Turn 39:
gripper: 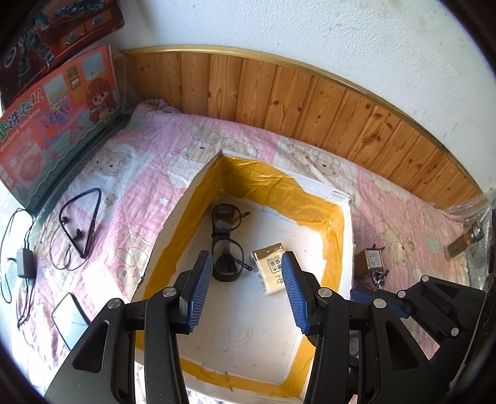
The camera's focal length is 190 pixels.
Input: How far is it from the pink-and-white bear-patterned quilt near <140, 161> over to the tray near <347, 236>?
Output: 459 mm.
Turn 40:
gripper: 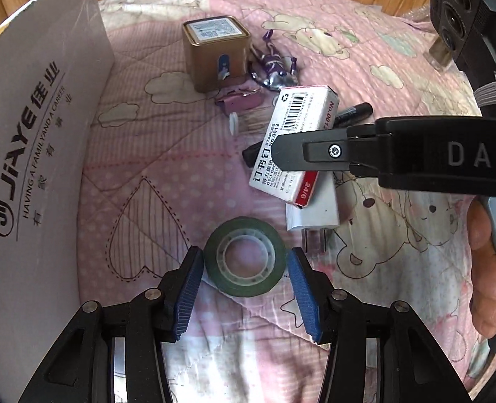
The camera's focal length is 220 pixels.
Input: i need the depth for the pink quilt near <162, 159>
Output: 143 mm.
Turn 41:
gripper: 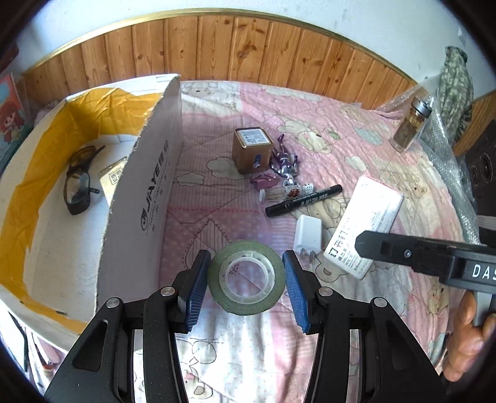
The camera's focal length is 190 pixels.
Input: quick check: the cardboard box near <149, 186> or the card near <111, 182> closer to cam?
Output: The cardboard box.
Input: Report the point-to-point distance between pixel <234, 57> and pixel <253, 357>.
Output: 613 mm.
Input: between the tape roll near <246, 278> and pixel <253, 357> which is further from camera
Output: The tape roll near <246, 278>.
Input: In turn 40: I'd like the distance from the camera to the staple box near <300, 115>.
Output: 111 mm.
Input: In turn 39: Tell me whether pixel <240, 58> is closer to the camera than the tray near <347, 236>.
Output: No.
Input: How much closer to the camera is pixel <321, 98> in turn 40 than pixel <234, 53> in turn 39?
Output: 268 mm.
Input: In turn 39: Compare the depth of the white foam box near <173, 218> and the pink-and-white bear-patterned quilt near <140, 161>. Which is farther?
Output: The pink-and-white bear-patterned quilt.
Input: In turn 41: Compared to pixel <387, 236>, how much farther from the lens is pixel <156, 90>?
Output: 120 mm.
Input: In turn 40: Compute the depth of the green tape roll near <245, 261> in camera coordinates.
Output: 128 mm.
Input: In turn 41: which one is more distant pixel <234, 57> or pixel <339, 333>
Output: Pixel <234, 57>.
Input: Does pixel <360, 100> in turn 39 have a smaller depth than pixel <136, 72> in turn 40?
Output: No.
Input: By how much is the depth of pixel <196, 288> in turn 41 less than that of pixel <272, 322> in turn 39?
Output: 176 mm.
